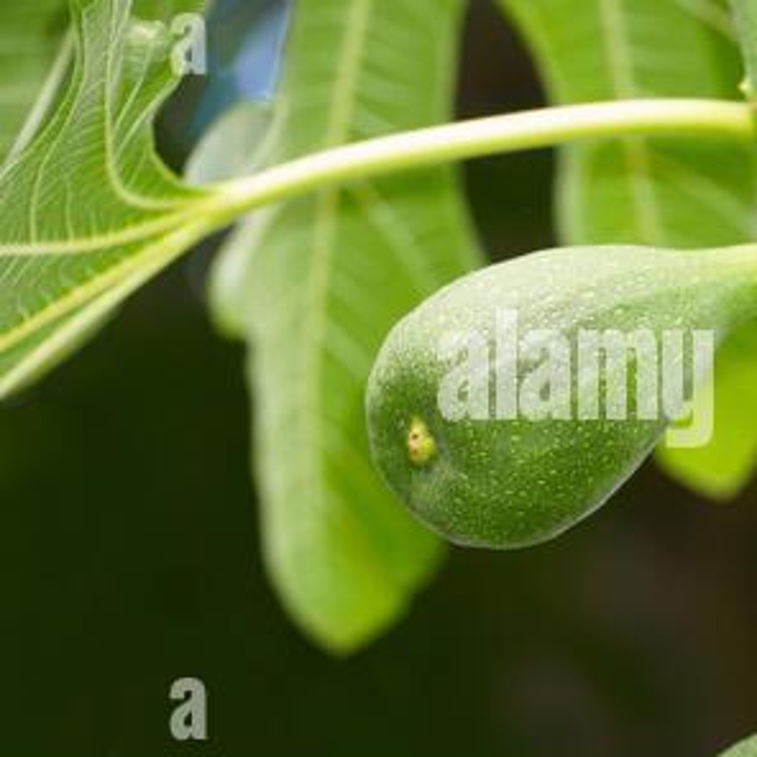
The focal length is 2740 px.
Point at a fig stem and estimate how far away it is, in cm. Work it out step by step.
Position in the image: (482, 147)
Endpoints: (216, 187), (748, 106)
Apparent size = sqrt((748 - 216)^2 + (187 - 106)^2) = 538 px
Physical size ≈ 7.3 cm
Depth = focal length * physical size / apparent size = 2740 * 7.3 / 538 = 37.2 cm
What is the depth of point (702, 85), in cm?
48.2
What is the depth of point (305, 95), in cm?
48.0
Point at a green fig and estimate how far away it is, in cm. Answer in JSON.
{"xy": [561, 377], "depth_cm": 33.2}
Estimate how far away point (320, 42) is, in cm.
48.2
